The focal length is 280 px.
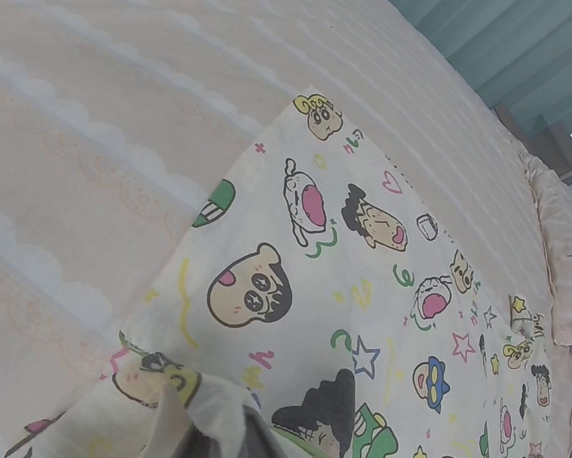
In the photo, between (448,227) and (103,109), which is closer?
(103,109)

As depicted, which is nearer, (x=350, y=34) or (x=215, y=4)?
(x=215, y=4)

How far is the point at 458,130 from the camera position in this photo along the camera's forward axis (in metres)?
0.503

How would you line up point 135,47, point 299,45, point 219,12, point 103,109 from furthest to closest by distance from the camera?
point 299,45
point 219,12
point 135,47
point 103,109

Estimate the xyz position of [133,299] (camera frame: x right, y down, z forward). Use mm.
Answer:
(-67, 31, 111)

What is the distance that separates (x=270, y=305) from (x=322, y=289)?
3.8 cm

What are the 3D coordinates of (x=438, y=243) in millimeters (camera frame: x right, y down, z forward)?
(141, 10, 252)

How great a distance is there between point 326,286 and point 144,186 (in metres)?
0.117

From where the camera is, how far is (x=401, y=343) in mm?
186

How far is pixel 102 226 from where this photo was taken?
116mm

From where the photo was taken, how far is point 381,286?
0.637ft

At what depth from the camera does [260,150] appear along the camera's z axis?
0.186 meters

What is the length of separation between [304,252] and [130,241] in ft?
0.321

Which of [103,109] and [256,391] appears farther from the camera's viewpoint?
[103,109]

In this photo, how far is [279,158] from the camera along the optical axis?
7.55 inches

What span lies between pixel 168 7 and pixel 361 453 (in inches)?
15.02

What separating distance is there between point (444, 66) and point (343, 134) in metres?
0.839

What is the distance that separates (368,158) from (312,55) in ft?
0.499

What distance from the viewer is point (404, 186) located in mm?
253

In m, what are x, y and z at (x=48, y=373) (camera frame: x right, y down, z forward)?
(-0.094, 0.057, 0.078)

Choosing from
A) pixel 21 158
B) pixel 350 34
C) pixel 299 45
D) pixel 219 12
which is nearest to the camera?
pixel 21 158

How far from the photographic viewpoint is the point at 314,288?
0.528 ft

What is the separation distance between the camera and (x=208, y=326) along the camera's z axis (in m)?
0.118
